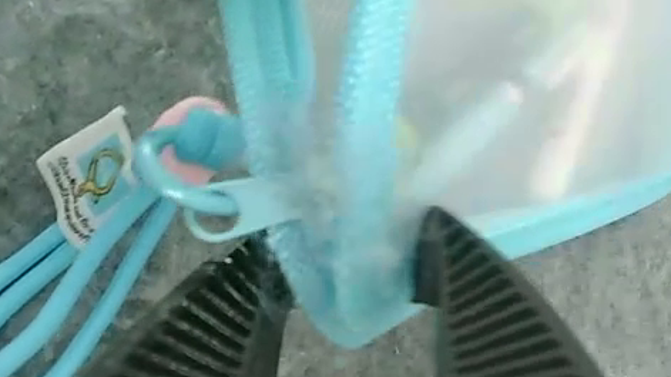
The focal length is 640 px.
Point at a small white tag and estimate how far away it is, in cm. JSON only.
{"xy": [87, 171], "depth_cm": 18.0}
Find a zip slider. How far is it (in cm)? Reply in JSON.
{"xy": [258, 197], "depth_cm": 11.0}
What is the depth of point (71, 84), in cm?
18.1
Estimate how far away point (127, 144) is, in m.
0.185
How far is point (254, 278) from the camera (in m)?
0.110
